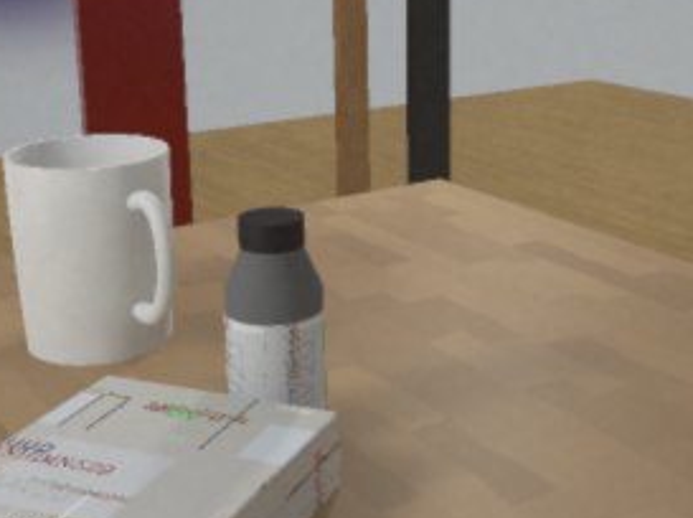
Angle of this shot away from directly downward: 72 degrees
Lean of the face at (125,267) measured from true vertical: 2 degrees
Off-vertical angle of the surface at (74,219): 1 degree
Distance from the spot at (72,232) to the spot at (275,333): 16 cm
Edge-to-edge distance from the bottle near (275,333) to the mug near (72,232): 8 cm
